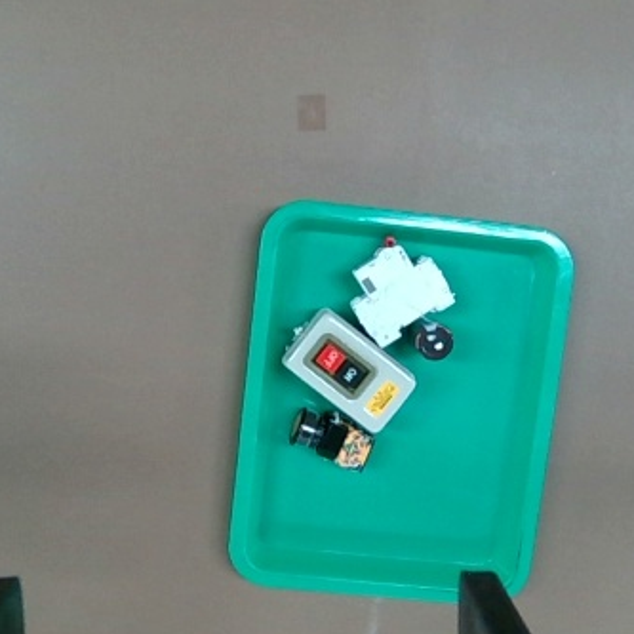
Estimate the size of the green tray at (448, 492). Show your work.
Actual size ≈ 32.7 cm
Edge pixels: (379, 595), (421, 215)
Size in pixels = √((421 - 379)² + (595 - 215)²) = 382 px
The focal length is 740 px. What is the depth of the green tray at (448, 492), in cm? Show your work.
Depth = focal length × actual size / size in pixels = 740 × 32.7 / 382 = 63.3 cm
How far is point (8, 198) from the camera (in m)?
0.620
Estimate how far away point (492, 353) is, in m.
0.646
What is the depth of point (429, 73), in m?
0.621
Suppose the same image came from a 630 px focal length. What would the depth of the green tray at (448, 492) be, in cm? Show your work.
Depth = focal length × actual size / size in pixels = 630 × 32.7 / 382 = 53.9 cm
